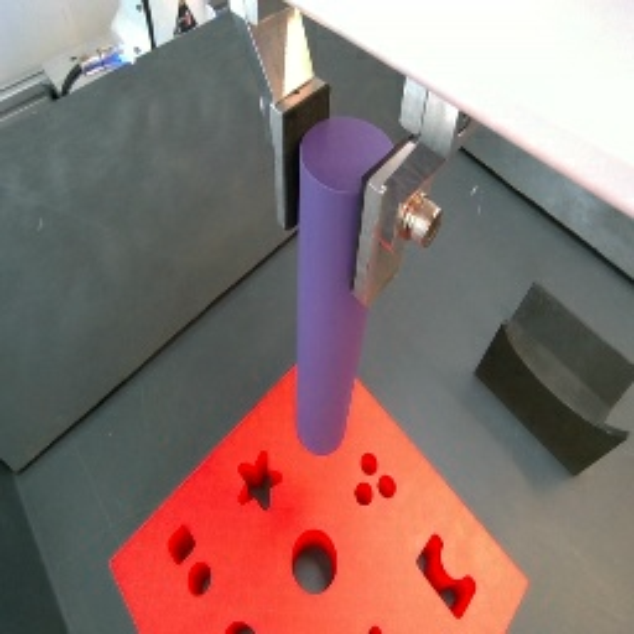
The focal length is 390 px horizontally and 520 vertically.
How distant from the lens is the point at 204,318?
0.451 metres

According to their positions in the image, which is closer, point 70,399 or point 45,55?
point 70,399

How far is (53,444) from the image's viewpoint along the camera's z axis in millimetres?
383

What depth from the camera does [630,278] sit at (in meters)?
0.481

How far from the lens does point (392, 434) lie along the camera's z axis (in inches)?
13.33

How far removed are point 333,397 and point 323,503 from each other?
0.132 metres

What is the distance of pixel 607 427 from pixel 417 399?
0.163m

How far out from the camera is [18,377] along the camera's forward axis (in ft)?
1.178

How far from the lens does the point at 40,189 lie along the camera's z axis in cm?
35.5

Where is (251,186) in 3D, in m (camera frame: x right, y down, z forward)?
(-0.069, -0.118, 0.460)

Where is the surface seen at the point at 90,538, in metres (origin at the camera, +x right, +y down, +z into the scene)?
(-0.198, 0.148, 0.346)

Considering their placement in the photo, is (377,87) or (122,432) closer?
(122,432)

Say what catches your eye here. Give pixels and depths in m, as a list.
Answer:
- red block (310,536): 0.315 m
- purple cylinder peg (330,288): 0.157 m

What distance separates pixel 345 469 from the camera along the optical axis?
1.067 ft

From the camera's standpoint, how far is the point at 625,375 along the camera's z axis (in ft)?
1.276

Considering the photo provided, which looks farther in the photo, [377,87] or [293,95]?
[377,87]

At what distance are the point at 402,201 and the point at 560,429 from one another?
33.8cm

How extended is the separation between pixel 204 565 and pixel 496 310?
0.375m
